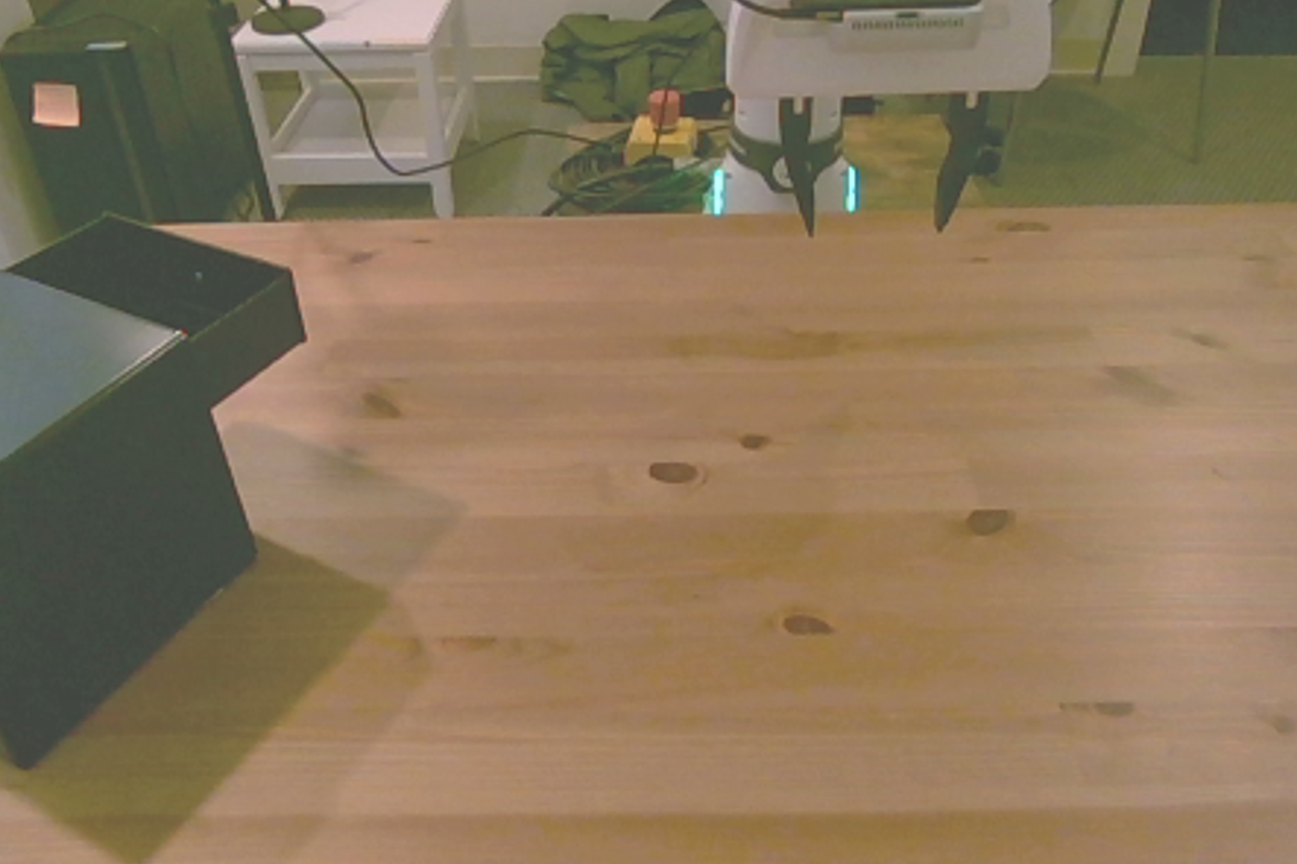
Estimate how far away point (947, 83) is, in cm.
70.5
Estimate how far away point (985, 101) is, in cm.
71.6
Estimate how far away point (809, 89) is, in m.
0.71
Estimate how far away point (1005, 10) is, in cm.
68.6
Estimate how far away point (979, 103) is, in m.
0.72
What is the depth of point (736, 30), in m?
0.69
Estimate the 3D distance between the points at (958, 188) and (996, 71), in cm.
8.1
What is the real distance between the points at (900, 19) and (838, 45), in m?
0.04
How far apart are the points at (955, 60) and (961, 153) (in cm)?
6.4
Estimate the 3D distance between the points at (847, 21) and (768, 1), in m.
0.05
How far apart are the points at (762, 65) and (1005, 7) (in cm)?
14.7
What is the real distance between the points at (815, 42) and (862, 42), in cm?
2.8
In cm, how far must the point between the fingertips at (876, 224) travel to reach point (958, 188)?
5.8
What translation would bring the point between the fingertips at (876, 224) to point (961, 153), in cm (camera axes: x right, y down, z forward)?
4.6, -4.2, -3.6
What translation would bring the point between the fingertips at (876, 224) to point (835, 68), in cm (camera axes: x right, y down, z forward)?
-4.0, -9.1, -6.5
